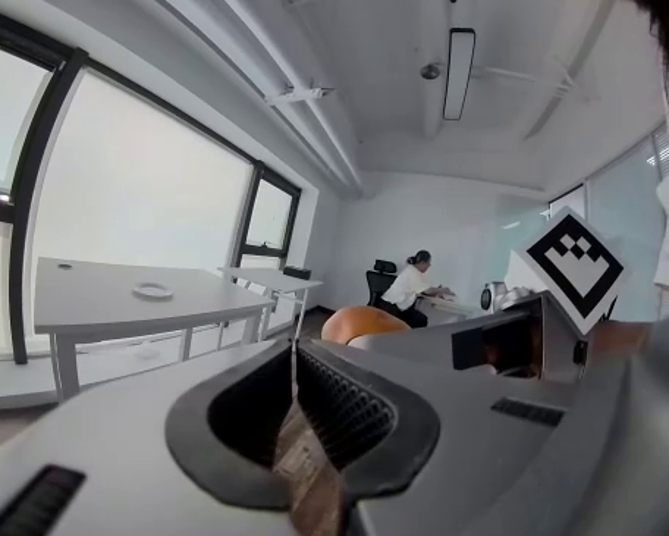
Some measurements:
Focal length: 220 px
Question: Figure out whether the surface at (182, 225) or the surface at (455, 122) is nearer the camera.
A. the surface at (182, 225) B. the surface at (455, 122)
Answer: A.

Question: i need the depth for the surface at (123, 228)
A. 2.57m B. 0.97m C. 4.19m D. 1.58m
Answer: B.

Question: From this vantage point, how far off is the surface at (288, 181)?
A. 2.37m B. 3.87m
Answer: A.

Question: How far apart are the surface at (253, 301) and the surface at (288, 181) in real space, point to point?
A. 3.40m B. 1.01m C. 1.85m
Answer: C.

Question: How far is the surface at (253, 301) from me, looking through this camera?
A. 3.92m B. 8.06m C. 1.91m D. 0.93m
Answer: D.

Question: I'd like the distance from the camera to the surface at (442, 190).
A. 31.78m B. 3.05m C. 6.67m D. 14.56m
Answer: B.

